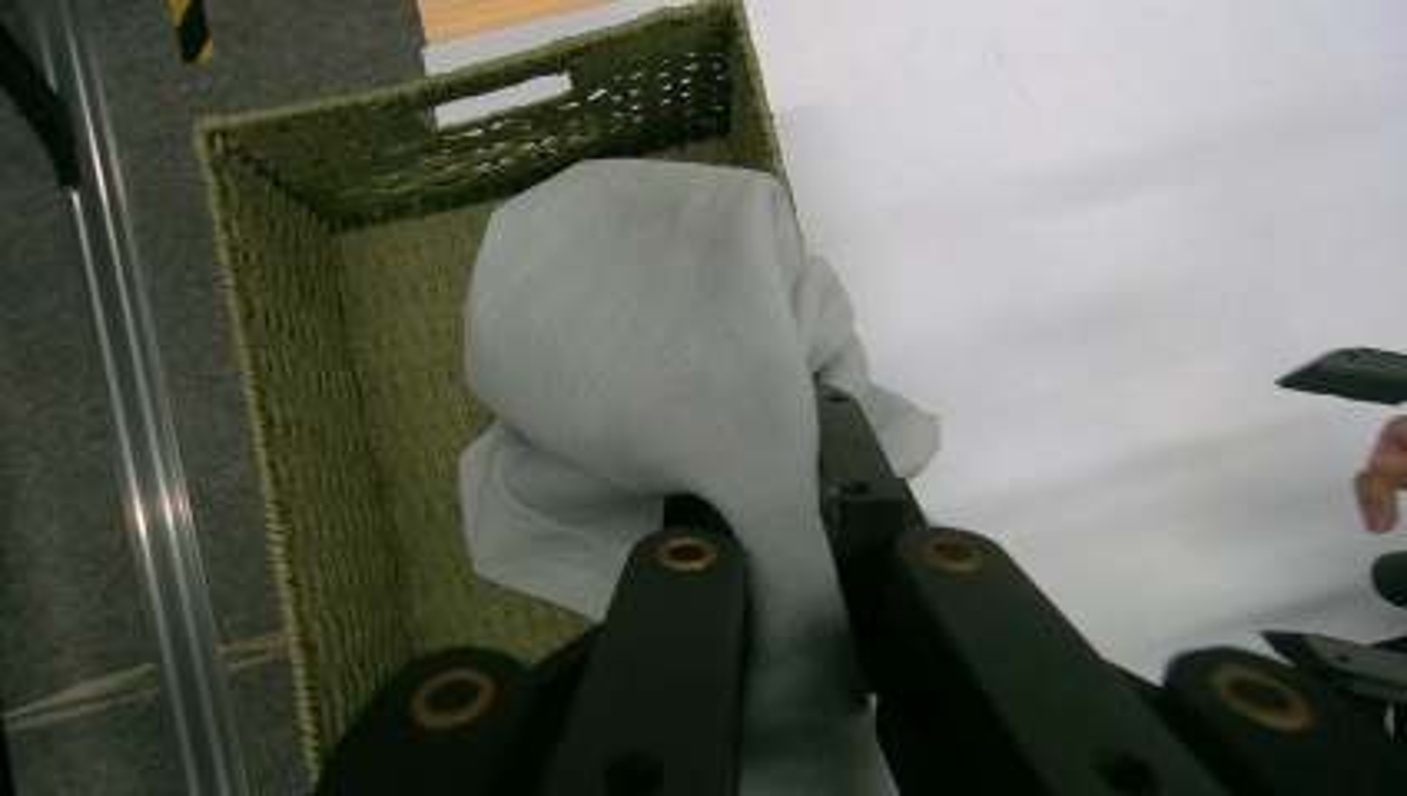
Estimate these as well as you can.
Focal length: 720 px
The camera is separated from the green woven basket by 17 inches.
